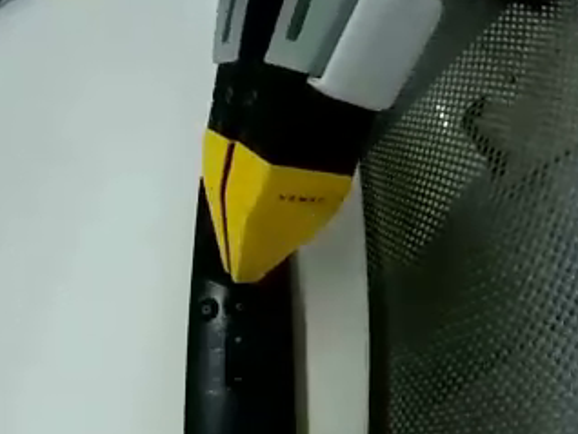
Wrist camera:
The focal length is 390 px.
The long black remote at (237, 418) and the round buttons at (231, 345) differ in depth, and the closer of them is the long black remote.
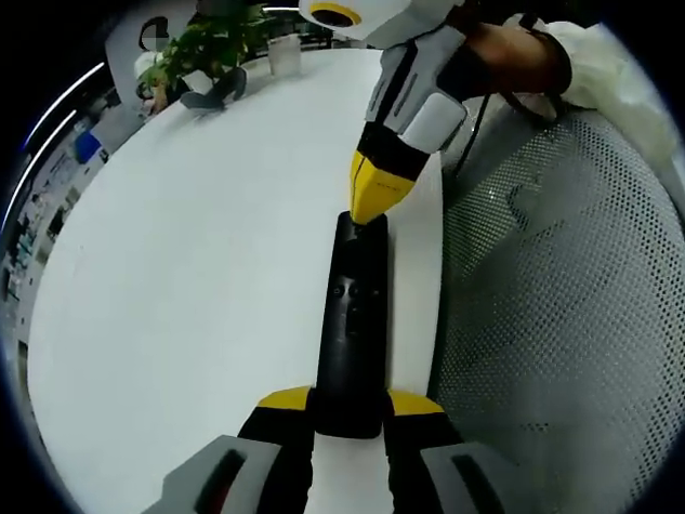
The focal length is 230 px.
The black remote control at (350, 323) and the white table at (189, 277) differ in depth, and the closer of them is the black remote control.
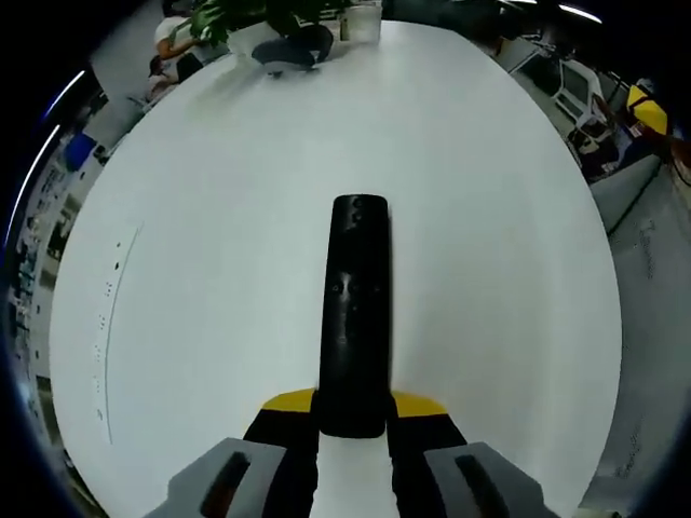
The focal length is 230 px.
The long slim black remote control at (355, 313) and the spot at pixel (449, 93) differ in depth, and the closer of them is the long slim black remote control at (355, 313).
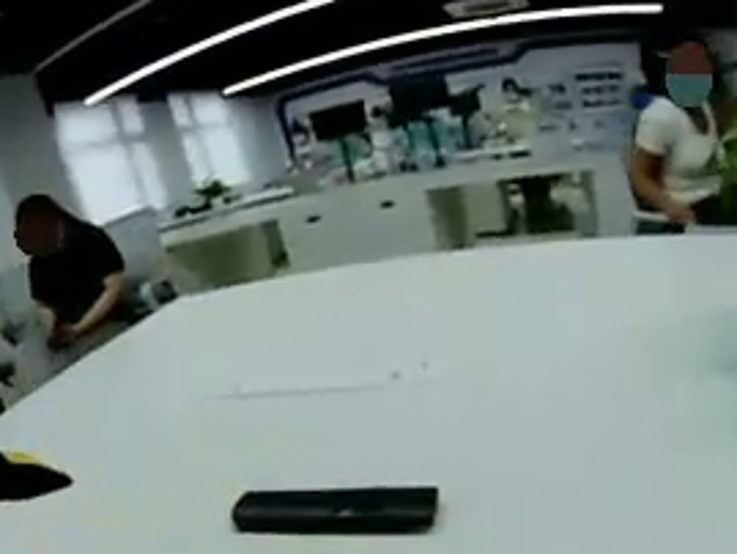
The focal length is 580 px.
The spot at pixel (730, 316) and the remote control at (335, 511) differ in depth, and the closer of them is the remote control at (335, 511).
